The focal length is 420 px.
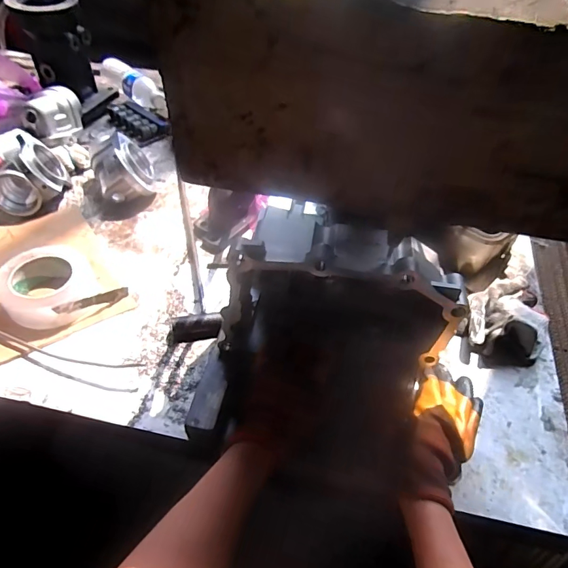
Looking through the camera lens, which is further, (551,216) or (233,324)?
(233,324)

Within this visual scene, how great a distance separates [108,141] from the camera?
0.779 meters

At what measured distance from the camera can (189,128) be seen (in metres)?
0.244

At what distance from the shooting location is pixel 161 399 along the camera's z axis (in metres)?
0.530

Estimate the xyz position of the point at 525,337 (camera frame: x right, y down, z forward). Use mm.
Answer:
(336, 76, 573)

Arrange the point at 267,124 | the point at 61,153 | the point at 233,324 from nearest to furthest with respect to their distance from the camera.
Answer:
the point at 267,124, the point at 233,324, the point at 61,153

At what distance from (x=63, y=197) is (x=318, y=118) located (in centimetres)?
70.2

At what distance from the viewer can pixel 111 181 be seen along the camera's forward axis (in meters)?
0.764

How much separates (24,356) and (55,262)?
0.156 meters

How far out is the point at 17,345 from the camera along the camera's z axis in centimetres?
57.0

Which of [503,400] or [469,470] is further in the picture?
[503,400]

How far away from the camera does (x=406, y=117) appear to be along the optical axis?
22.0cm

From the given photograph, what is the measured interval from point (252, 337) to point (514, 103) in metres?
0.364

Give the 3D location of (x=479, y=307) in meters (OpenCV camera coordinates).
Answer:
(0.286, 0.036, 0.606)

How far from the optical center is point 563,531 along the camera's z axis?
434mm

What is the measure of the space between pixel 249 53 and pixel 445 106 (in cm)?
9.6

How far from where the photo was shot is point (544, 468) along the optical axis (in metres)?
0.484

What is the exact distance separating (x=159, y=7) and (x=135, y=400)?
0.442 metres

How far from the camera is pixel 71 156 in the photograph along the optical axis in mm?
852

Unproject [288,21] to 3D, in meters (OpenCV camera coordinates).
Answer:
(0.002, -0.112, 0.193)

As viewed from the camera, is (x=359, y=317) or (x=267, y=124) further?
(x=359, y=317)

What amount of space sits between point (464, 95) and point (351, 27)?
61 mm

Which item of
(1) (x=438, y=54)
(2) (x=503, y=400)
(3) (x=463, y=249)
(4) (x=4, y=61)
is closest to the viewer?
(1) (x=438, y=54)
